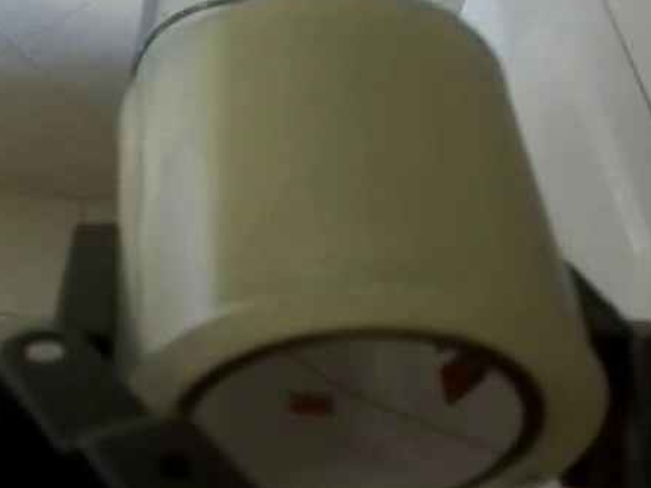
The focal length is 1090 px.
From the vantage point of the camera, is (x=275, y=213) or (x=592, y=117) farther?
(x=592, y=117)

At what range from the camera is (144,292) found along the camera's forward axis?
0.132 m

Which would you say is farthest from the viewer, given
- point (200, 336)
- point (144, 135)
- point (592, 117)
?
point (592, 117)

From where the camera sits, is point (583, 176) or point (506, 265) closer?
point (506, 265)

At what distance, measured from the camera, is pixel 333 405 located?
0.157 m

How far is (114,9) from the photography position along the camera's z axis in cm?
55.4

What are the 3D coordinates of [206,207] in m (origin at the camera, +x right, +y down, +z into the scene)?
(-0.014, -0.004, 0.132)

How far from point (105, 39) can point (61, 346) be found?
0.472 metres

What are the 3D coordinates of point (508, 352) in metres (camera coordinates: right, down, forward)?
(0.020, 0.012, 0.131)

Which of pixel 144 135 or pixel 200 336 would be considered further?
pixel 144 135

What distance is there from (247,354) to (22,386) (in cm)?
2.6

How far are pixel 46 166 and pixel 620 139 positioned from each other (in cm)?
36.1

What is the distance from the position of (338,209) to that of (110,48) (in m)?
0.472

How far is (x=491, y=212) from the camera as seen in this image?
0.136 meters

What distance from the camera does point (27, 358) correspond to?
4.63 inches

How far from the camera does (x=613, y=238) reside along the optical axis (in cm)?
40.6

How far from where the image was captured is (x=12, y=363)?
0.385 ft

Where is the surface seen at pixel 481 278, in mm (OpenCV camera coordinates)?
(17, 4, 129)

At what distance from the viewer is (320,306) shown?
123mm

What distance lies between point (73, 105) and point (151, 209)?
19.24 inches

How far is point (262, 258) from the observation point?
0.126 m

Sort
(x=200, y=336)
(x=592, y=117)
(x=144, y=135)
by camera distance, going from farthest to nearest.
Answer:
1. (x=592, y=117)
2. (x=144, y=135)
3. (x=200, y=336)

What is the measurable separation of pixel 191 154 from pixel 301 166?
0.60 inches
